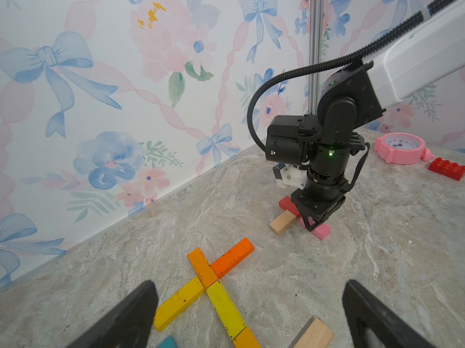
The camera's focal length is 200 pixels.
### Moving the center of a region of interest from the pink block at (322, 231) over to the yellow block at (230, 317), is the horizontal move to the left or right?
Left.

### If the pink block at (322, 231) and the yellow block at (230, 317) traded places in a tray, with the yellow block at (230, 317) moving to where the pink block at (322, 231) is, which way in the image would the yellow block at (230, 317) move, left or right?
Right.

